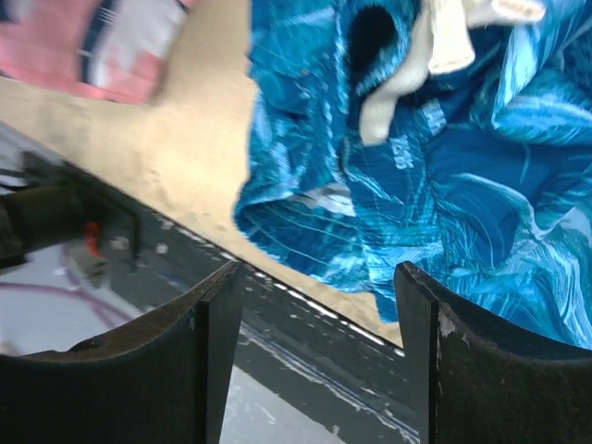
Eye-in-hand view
Along the gripper's pointing direction, the pink shark-print shorts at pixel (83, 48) lie ahead of the fingertips by 18 cm.
The lateral move that lines the hand up with the pink shark-print shorts is 16 cm to the left.
